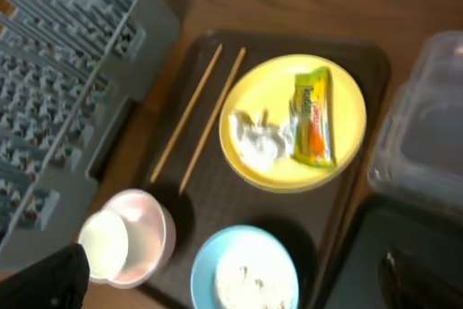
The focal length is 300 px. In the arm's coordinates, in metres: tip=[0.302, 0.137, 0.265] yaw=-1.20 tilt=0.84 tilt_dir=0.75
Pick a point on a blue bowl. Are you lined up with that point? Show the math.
Blue bowl: at (248, 280)
Going straight down, the gripper lands at: (317, 265)
Gap right in the image ≈ -0.078 m
Gap up in the image ≈ -0.017 m
Image right, in the arm's axes = (cos(yaw), sin(yaw)) = (cos(-1.20), sin(-1.20)) = (0.362, -0.932)
Image up, in the arm's axes = (-sin(yaw), cos(yaw)) = (0.932, 0.362)
Move = gap right × image right + gap up × image up = -0.078 × (0.362, -0.932) + (-0.017) × (0.932, 0.362) = (-0.044, 0.067) m
Target = tip + move = (0.302, 0.137) + (-0.044, 0.067) = (0.258, 0.204) m
Length of the move = √((-0.044)² + 0.067²) = 0.080 m
Lined up (within 0.02 m)? 0.080 ≥ 0.02, so no
